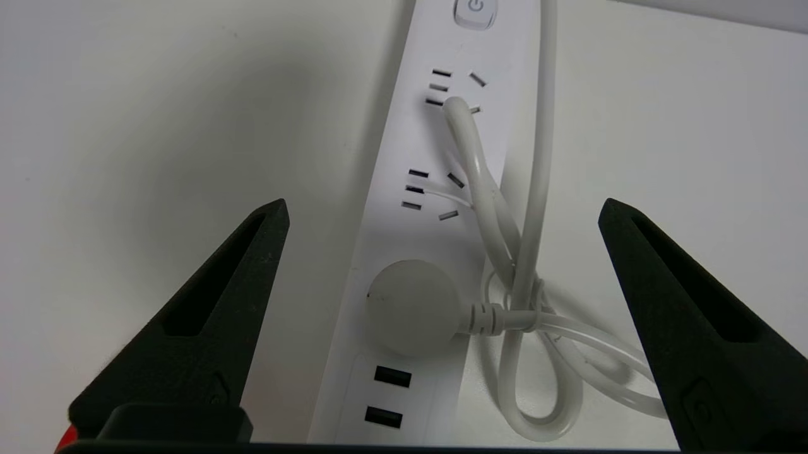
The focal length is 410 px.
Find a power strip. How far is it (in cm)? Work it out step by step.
Pixel: (388, 391)
Edges: (365, 208), (478, 234)
Apparent size = sqrt((478 - 365)**2 + (234 - 208)**2) = 116 px
Actual size ~ 4.7 cm
Distance = focal length * actual size / apparent size = 410 * 4.7 / 116 = 16.6 cm
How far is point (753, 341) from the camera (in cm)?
7.7
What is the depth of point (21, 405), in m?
0.176
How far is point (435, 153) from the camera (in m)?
0.173
